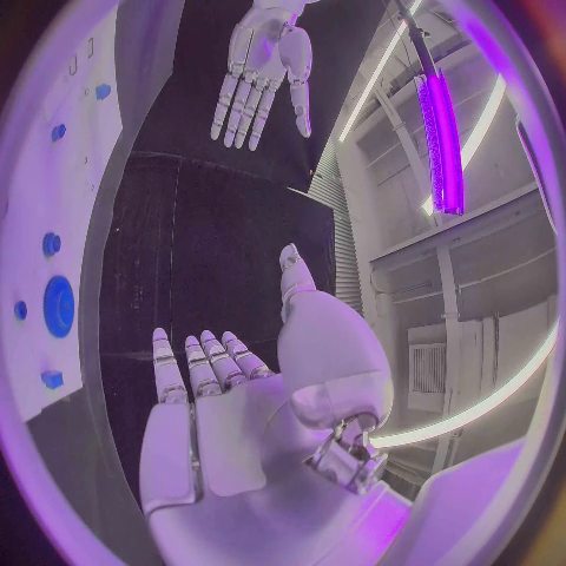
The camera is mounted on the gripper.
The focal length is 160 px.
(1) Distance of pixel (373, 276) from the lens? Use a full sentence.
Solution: The camera is separated from pixel (373, 276) by 1.599 meters.
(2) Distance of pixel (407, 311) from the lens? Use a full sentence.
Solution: The camera is separated from pixel (407, 311) by 1.723 meters.
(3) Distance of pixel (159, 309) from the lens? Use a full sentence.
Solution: The camera is separated from pixel (159, 309) by 0.625 meters.
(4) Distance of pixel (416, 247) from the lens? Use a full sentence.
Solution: The camera is separated from pixel (416, 247) by 1.390 meters.
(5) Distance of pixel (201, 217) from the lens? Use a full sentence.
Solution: The camera is separated from pixel (201, 217) by 0.743 meters.
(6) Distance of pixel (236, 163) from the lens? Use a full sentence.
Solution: The camera is separated from pixel (236, 163) by 0.832 meters.
